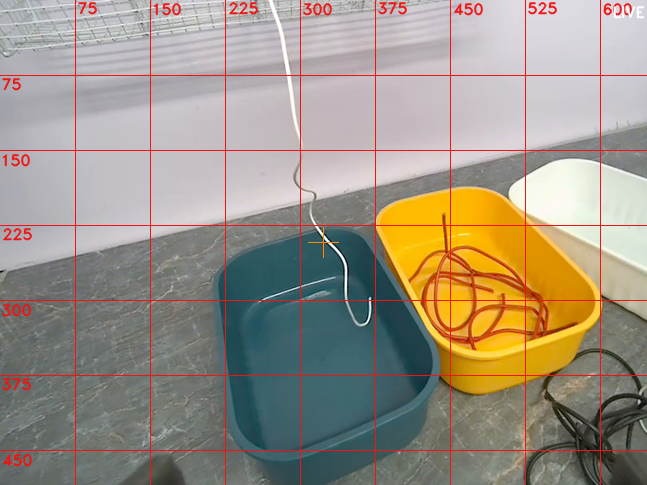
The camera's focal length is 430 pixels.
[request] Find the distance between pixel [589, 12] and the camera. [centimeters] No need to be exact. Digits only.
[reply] 66
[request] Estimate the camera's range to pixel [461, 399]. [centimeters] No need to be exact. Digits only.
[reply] 38
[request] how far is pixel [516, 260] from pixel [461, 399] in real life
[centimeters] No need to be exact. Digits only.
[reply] 18
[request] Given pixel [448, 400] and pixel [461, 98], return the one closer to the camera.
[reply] pixel [448, 400]
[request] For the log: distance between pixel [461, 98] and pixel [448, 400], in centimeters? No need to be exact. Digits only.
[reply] 49
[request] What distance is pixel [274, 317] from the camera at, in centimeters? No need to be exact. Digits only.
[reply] 49
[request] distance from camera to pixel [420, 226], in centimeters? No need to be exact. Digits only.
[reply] 54
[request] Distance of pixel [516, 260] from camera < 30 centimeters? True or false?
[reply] False
